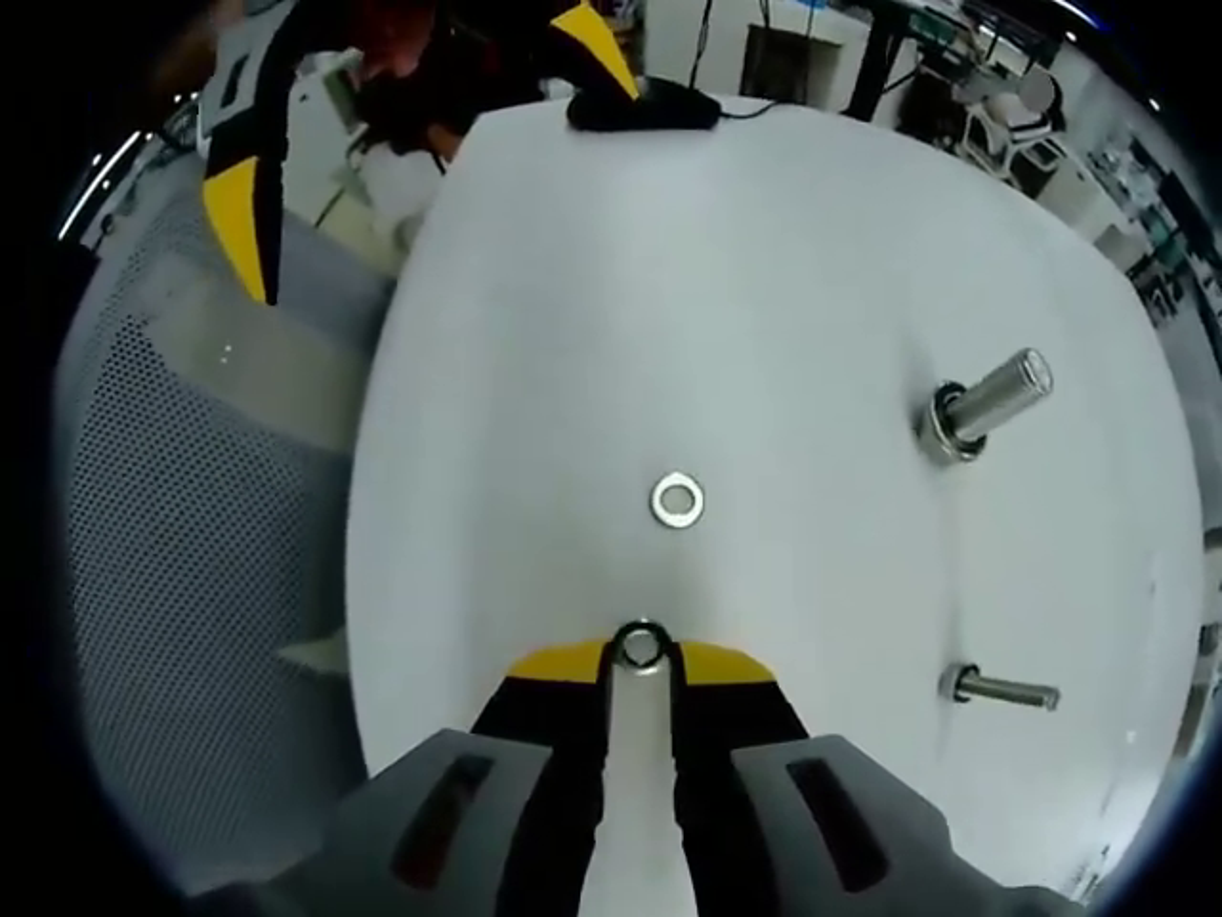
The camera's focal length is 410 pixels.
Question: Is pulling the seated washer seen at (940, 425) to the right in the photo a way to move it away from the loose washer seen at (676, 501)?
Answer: yes

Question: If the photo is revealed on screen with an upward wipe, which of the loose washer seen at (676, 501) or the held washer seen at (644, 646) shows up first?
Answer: the held washer

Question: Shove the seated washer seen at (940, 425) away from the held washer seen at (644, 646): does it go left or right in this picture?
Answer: right

